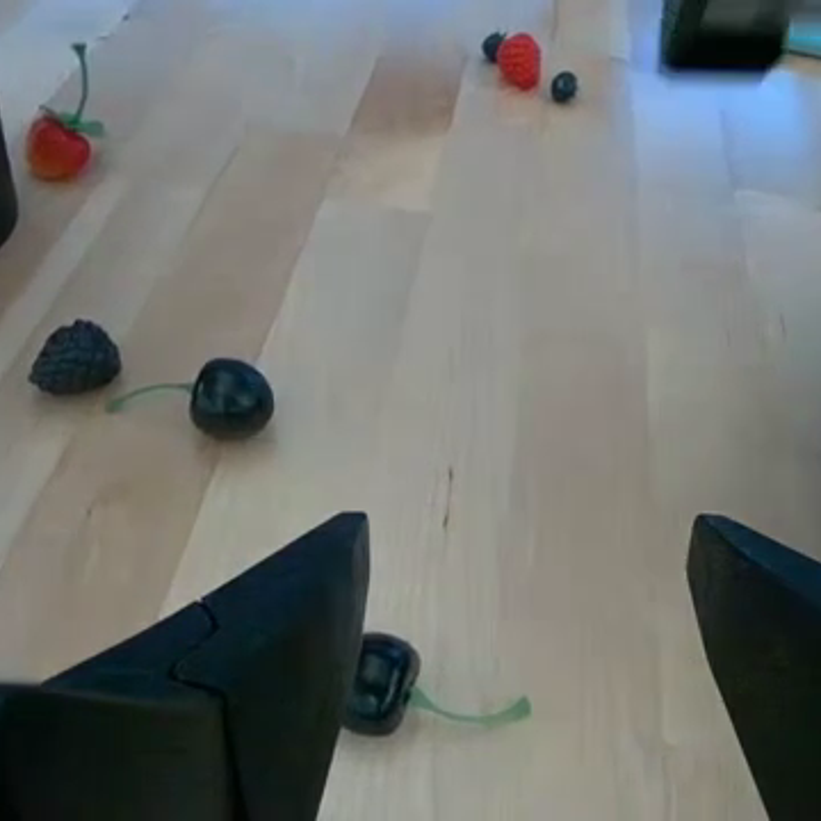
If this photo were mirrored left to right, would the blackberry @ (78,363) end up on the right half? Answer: yes
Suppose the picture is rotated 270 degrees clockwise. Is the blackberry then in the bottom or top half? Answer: bottom
